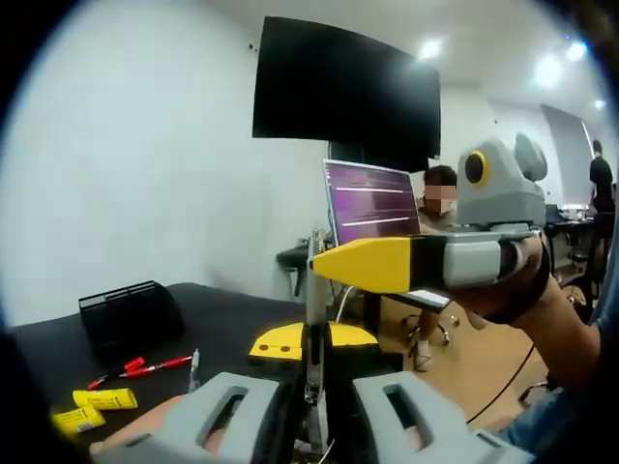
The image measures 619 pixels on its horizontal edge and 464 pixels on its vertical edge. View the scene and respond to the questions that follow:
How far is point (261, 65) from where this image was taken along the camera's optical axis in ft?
1.124

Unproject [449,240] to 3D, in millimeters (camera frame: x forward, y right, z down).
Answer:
(75, 59, 3)

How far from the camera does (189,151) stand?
2.389ft

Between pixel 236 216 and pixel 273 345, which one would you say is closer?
pixel 273 345

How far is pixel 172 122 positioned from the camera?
625mm

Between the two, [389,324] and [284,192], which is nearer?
[284,192]

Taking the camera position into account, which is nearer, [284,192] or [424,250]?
[424,250]

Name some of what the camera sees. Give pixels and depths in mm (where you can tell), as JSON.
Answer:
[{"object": "pen", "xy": [315, 290], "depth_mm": 105}, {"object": "black holder", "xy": [128, 314]}]

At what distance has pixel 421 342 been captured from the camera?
1038 millimetres

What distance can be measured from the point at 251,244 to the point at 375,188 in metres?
0.805

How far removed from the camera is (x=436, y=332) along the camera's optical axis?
1287mm

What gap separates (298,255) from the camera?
4.199 feet

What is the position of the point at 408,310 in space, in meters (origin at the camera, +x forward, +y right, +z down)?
(1.752, 0.931, 0.764)

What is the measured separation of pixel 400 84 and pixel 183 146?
0.864 meters

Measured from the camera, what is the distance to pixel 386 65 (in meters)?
0.416

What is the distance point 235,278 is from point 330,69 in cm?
99.2

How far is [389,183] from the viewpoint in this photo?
21.41 inches

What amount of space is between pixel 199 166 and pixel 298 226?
87.8cm
